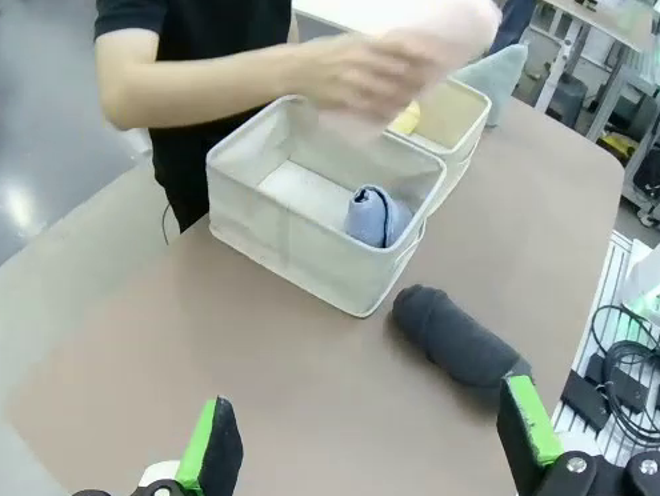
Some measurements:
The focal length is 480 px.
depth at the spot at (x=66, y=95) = 2.310 metres.
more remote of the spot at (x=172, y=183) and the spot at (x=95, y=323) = The spot at (x=172, y=183).
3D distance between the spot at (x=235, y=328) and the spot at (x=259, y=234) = 0.131 metres.
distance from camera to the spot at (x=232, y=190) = 0.618 metres.
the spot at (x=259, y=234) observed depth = 0.646 metres.
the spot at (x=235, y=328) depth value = 0.622 metres.
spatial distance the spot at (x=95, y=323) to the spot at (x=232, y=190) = 0.260 metres.
